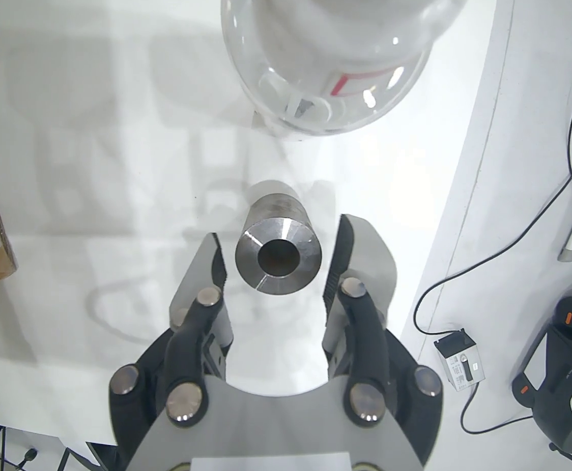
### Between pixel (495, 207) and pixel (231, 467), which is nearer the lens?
pixel (231, 467)

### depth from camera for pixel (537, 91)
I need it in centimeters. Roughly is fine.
63 centimeters

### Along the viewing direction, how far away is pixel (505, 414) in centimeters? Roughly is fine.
116 centimeters

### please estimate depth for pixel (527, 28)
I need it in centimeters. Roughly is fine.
57 centimeters

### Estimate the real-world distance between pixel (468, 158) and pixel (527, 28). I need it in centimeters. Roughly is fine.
39 centimeters

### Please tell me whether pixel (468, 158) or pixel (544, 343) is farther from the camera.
pixel (544, 343)

